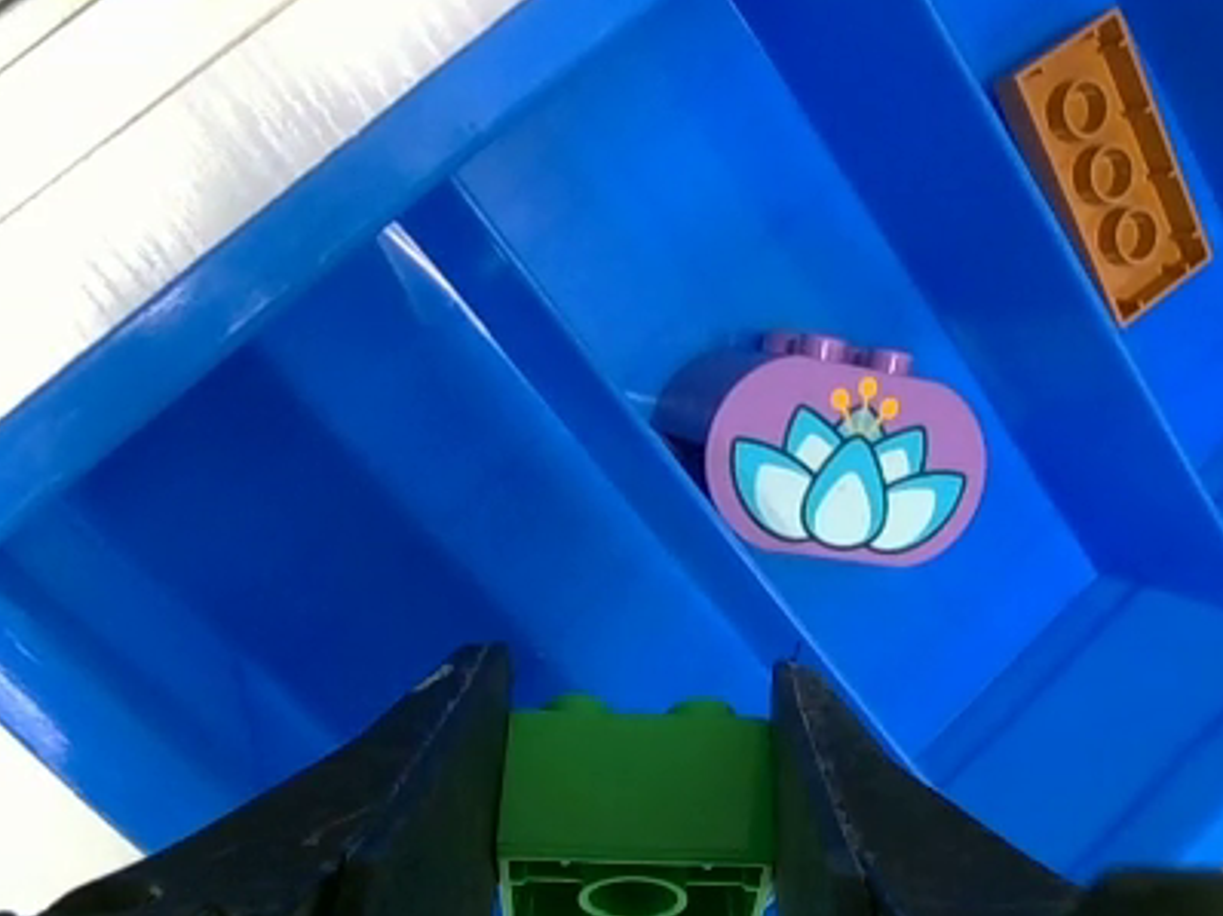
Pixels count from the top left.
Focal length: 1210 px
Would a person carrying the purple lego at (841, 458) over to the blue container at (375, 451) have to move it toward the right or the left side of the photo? left
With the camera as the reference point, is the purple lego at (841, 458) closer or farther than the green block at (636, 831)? farther
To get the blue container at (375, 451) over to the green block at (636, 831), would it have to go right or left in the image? right
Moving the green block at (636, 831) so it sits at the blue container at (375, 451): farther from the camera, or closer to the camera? farther
